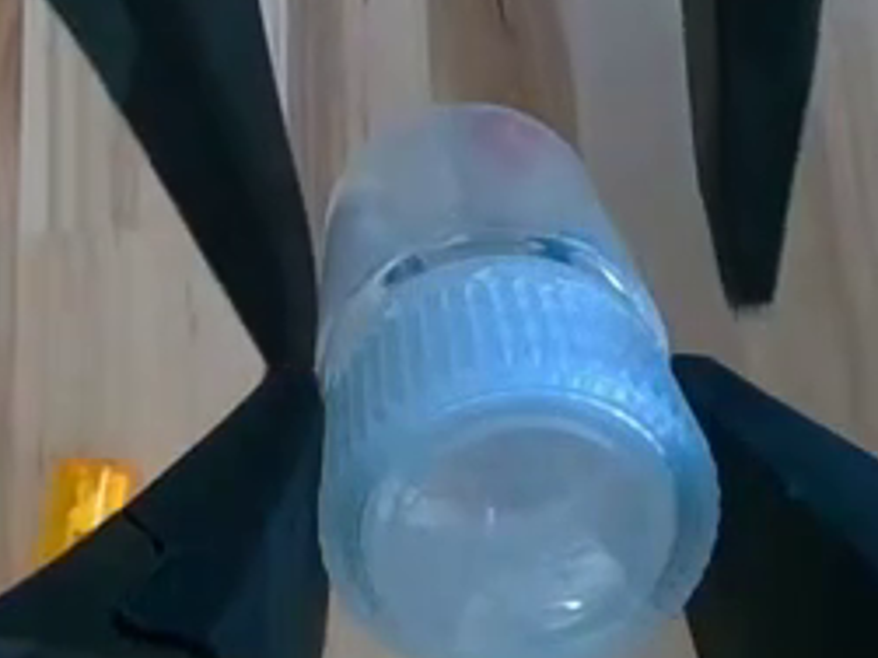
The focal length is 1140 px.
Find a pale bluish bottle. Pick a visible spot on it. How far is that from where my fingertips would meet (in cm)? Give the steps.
Where the fingertips would meet: pixel (508, 409), depth ≈ 10.9 cm
Pale bluish bottle: pixel (519, 481), depth ≈ 8.6 cm
Ahead = object depth - fingertip depth = 8.6 - 10.9 = -2.3 cm
Right of the fingertips ≈ -0.1 cm
Down from the fingertips ≈ 0.2 cm
Total distance = √(ahead² + right² + down²) = √((-2.3)² + (-0.1)² + 0.2²) = 2.3 cm
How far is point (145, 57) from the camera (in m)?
0.108
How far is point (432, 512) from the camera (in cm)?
8.7
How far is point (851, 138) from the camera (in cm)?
32.5
